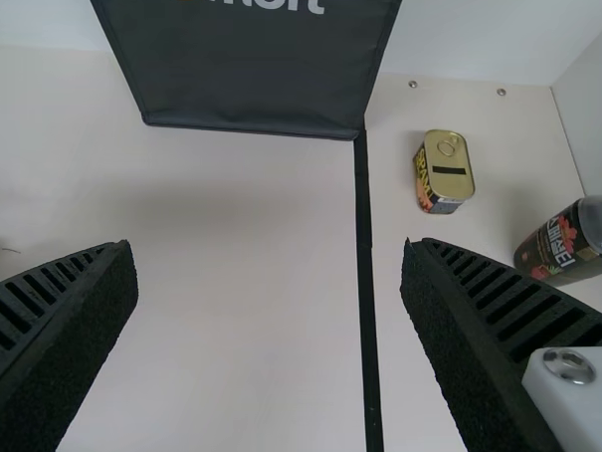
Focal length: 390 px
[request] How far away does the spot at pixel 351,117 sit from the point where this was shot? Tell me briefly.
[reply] Its depth is about 50.8 cm.
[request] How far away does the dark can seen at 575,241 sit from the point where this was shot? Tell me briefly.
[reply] Its depth is about 38.4 cm.
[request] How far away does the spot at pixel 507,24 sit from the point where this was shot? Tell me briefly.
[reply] Its depth is about 52.8 cm.
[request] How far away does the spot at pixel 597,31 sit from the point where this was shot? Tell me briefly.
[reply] Its depth is about 53.2 cm.
